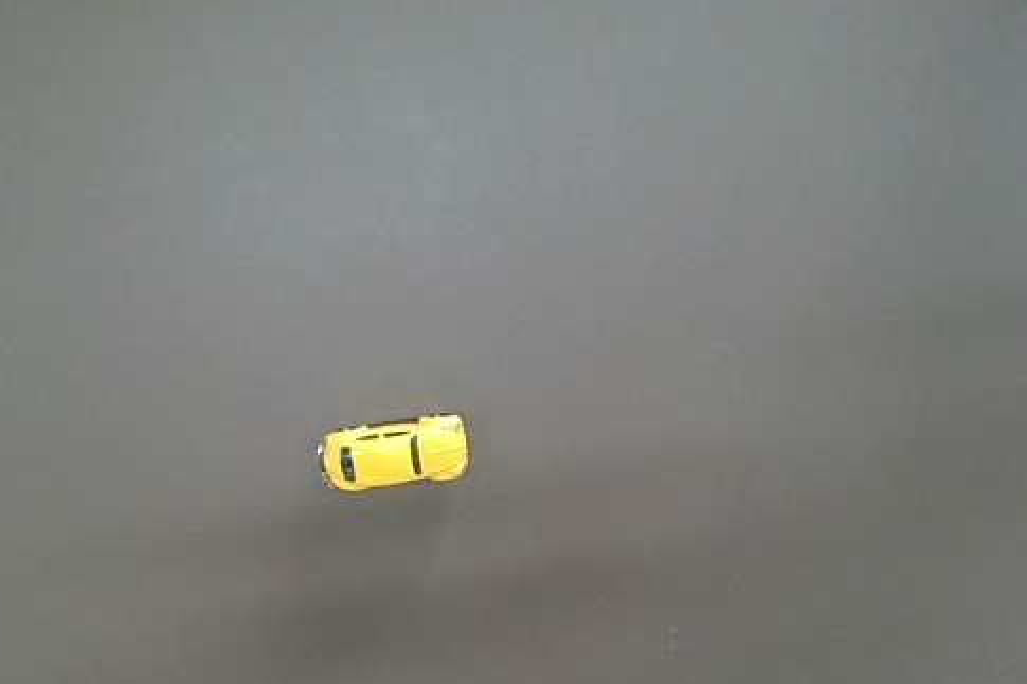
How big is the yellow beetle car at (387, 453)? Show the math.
True span ≈ 11.0 cm
Edges: (318, 462), (467, 444)
Apparent span = √((467 − 318)² + (462 − 444)²) = 150 px
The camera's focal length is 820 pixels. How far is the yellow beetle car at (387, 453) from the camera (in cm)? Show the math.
Distance = focal length × true span ÷ apparent span = 820 × 11.0 ÷ 150 = 60.1 cm
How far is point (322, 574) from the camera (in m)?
0.640
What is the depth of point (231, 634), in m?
0.651
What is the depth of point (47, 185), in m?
0.580
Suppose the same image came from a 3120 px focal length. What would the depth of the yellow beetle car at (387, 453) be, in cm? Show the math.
Distance = focal length × true span ÷ apparent span = 3120 × 11.0 ÷ 150 = 228.8 cm
